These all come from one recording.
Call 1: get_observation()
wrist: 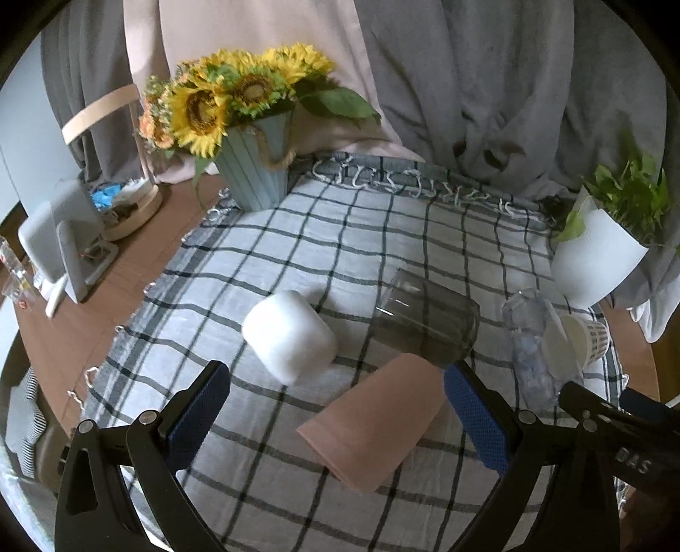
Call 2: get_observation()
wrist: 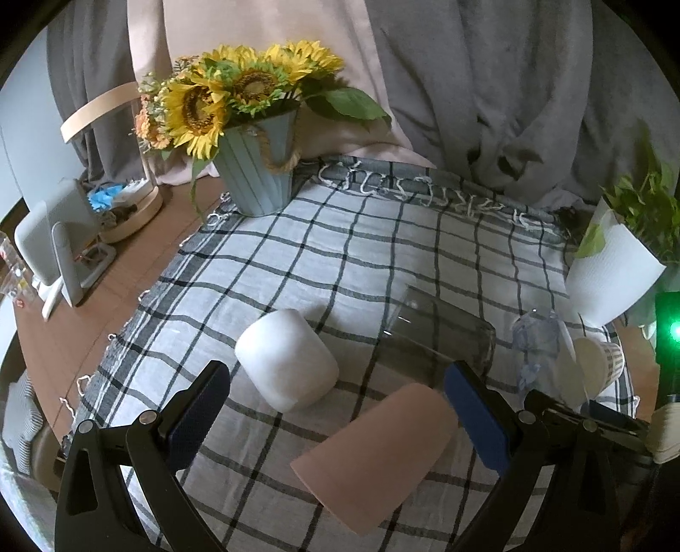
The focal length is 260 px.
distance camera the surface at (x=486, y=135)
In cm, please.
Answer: Around 29.8 cm
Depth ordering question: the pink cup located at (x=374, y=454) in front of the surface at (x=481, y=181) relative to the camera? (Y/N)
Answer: Y
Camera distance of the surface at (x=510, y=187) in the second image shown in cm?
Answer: Around 34.4 cm
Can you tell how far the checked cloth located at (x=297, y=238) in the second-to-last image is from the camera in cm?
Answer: Around 36.3 cm
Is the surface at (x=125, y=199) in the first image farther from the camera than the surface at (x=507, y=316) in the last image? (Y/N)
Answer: Y
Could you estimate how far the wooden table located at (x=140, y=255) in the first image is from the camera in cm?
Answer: Around 36.8 cm
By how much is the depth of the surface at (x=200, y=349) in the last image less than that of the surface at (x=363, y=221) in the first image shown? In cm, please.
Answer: 13.7 cm
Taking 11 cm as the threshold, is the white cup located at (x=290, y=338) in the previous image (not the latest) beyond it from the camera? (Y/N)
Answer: Y
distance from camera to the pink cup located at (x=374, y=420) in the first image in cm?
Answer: Around 15.5 cm
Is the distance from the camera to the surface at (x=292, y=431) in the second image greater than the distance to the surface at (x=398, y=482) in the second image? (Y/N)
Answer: Y
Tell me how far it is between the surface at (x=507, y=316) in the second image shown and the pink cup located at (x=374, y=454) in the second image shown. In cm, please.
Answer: Around 23.3 cm
